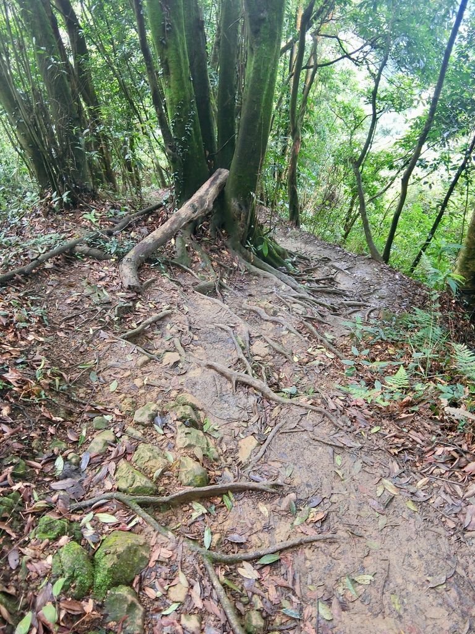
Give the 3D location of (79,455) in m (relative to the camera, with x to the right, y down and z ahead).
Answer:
(-1.24, 1.08, 2.87)

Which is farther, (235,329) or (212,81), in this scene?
(212,81)

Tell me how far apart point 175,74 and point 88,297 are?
12.2 ft

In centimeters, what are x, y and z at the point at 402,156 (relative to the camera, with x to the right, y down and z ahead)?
(465, -449, 1030)

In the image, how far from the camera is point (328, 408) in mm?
3854

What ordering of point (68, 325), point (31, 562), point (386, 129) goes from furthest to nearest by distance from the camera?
point (386, 129)
point (68, 325)
point (31, 562)

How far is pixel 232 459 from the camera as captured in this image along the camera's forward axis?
326 cm

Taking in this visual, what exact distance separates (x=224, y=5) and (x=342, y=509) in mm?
7682

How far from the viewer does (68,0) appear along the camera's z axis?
7.78 meters

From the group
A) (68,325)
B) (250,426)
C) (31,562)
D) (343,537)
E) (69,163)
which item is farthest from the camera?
(69,163)

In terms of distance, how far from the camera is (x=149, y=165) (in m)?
13.3

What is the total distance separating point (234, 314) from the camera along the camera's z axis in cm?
515

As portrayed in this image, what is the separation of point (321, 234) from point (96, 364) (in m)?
9.72

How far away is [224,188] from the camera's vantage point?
653 cm

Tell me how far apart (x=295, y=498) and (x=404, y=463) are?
111 cm

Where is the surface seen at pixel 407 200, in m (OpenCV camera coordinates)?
(7.83, -5.35, 16.84)

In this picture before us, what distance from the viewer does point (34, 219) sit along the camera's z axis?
21.5 feet

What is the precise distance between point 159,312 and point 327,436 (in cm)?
257

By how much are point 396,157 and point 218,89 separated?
6392mm

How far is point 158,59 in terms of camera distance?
5762 millimetres

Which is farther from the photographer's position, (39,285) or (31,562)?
(39,285)

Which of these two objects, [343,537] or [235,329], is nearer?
[343,537]

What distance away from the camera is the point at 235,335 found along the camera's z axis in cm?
477
